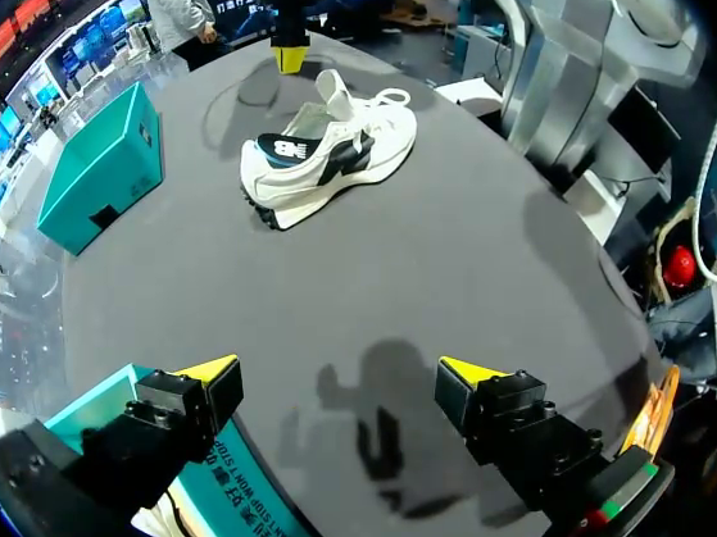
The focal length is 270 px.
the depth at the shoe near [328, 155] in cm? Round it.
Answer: 31
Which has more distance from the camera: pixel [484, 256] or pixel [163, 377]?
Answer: pixel [484, 256]
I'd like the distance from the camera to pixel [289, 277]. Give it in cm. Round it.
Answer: 33
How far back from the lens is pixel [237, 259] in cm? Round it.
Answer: 35
